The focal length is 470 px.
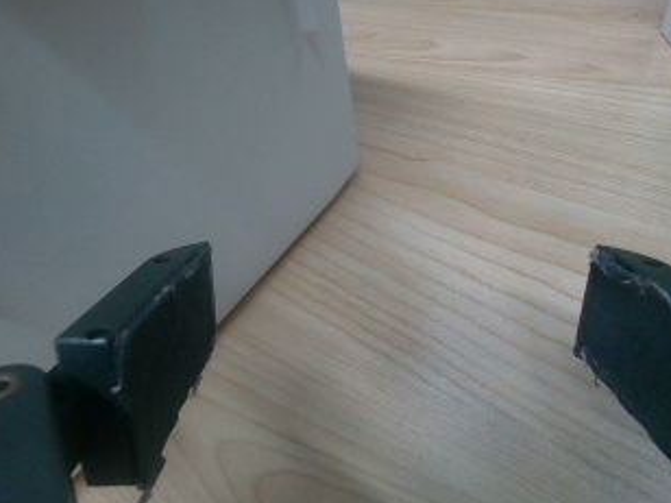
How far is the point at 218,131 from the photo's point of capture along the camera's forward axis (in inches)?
4.84

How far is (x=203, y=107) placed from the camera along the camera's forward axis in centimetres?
11.7

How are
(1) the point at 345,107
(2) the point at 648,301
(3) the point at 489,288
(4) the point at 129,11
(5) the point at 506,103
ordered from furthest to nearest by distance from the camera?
1. (5) the point at 506,103
2. (1) the point at 345,107
3. (3) the point at 489,288
4. (4) the point at 129,11
5. (2) the point at 648,301

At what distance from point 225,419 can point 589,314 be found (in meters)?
0.095

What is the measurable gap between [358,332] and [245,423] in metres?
0.041

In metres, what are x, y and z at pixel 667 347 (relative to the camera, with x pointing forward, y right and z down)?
(0.068, 0.049, 0.014)

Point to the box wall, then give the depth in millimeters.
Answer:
(105, 153), 100 millimeters

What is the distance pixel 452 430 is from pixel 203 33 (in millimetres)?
113

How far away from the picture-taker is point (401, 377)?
129 millimetres

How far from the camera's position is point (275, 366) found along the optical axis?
0.454ft

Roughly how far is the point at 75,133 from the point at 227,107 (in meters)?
0.040

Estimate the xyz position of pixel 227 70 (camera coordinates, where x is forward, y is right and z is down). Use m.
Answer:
(0.119, -0.027, -0.045)

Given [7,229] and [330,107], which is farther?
[330,107]

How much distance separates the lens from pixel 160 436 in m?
0.074

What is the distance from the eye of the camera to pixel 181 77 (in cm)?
10.9

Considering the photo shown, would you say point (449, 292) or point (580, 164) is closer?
point (449, 292)

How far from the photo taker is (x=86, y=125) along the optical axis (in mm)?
95

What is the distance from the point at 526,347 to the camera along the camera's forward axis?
129 mm
